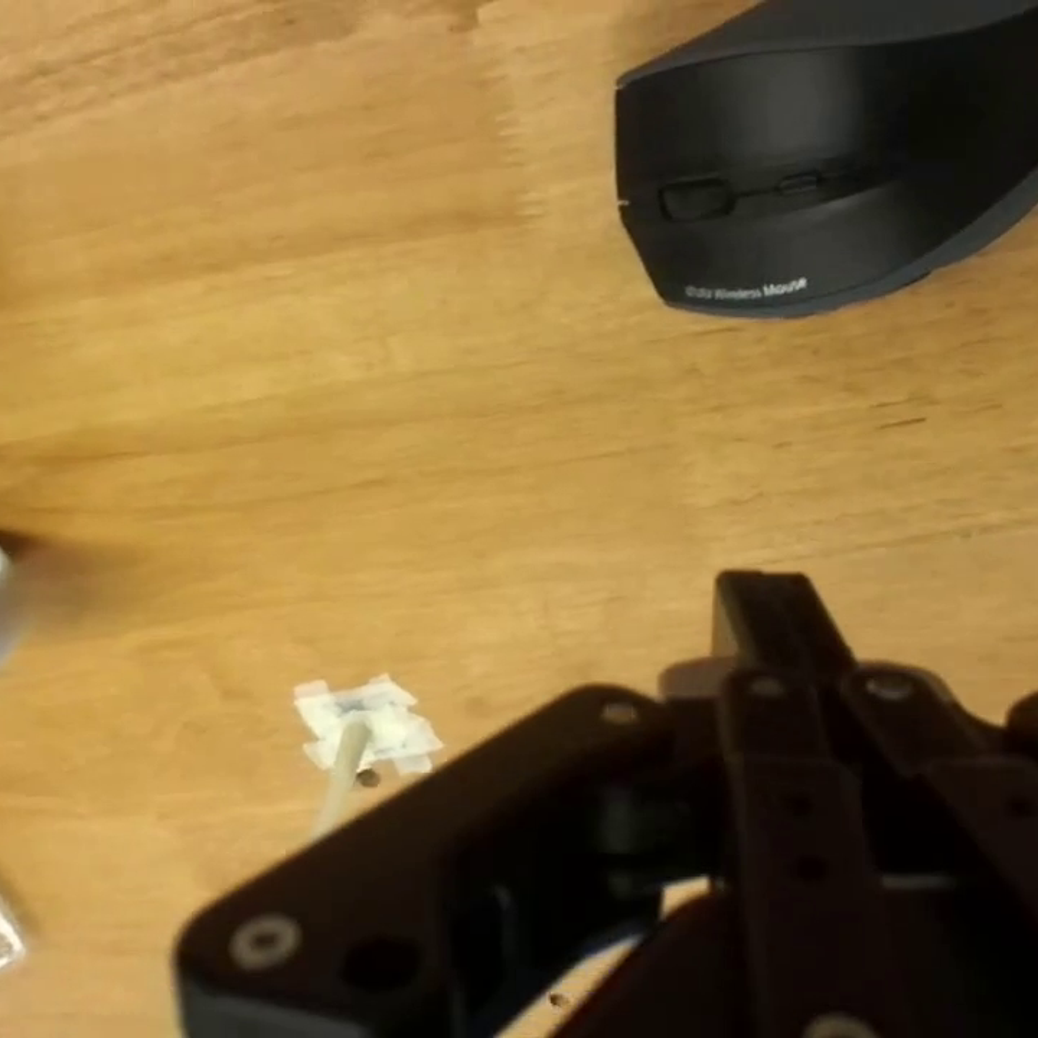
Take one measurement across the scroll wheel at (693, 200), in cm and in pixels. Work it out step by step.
Physical size ≈ 1.6 cm
Edges: (661, 205), (733, 194)
Size in the image = √((733 - 661)² + (205 - 194)²) = 73 px
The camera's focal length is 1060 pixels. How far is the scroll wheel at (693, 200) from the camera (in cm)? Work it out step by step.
Depth = focal length × physical size / size in the image = 1060 × 1.6 / 73 = 23.2 cm
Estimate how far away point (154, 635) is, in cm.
35.4
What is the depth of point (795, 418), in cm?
28.2
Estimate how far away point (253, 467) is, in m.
0.314
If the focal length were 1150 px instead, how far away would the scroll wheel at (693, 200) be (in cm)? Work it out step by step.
Depth = focal length × physical size / size in the image = 1150 × 1.6 / 73 = 25.2 cm
